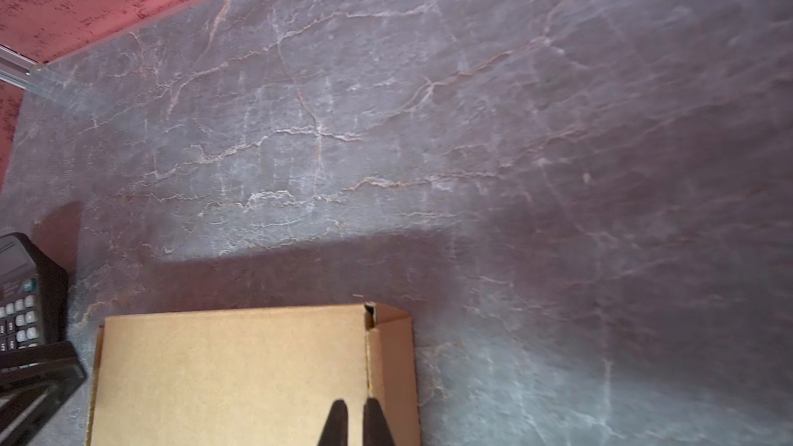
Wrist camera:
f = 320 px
- Would cropping away the left half of the photo leave the black calculator in it?
- no
- If the gripper pushed the black calculator sideways away from itself, which way would the black calculator slide, left or right, from the camera's view?
- left
- Suppose I mirror this picture across its vertical axis. Would the box at pixel column 219, row 388 then appear on the right or left?
- right
